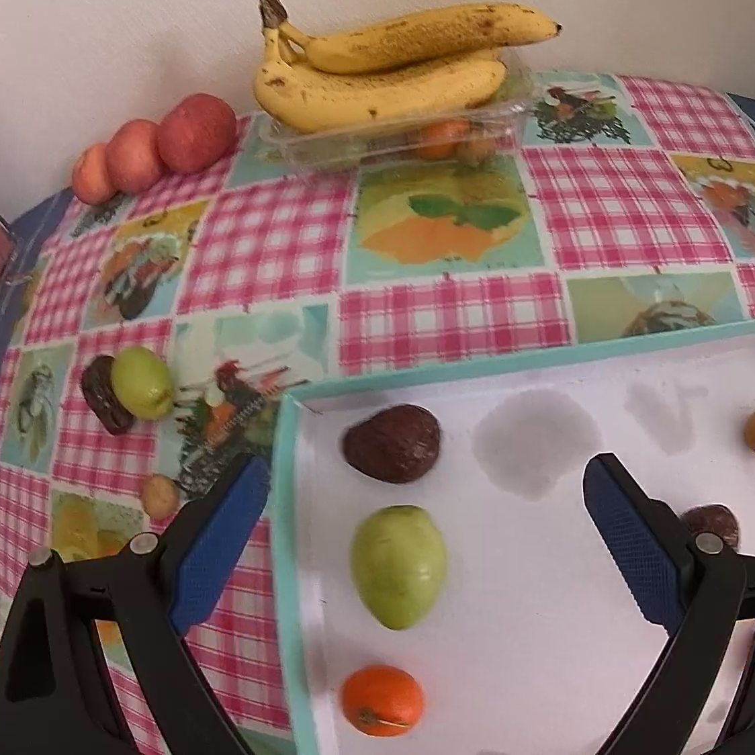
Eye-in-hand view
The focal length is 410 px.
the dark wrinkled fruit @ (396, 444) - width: 4.1 centimetres
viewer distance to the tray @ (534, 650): 13.8 centimetres
